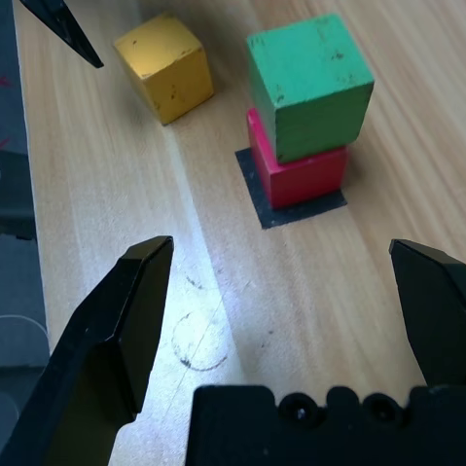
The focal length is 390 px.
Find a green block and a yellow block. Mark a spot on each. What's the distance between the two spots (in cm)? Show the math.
Green block: at (311, 81), depth ≈ 15.4 cm
Yellow block: at (162, 56), depth ≈ 21.9 cm
Gap in the image plane ≈ 8.4 cm
Depth gap = 21.9 - 15.4 = 6.5 cm
Total distance = √(gap in the image plane² + depth gap²) = √(8.4² + 6.5²) = 10.6 cm
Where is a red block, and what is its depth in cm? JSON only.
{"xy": [304, 179], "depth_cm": 19.4}
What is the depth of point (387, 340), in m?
0.184
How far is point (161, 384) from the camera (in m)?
0.184
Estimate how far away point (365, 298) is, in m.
0.193
